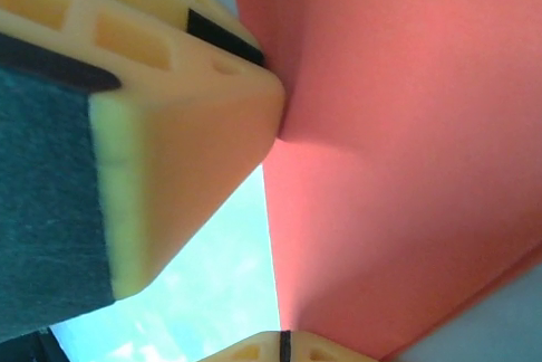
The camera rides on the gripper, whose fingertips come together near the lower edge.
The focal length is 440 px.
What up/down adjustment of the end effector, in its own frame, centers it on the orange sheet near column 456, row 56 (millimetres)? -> In gripper coordinates, the vertical delta from the gripper's pointing axis to the orange sheet near column 456, row 56 is 63 millimeters up.
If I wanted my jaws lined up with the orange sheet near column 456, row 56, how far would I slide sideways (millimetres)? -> To be in line with the orange sheet near column 456, row 56, the fingertips should slide 21 millimeters to the right.
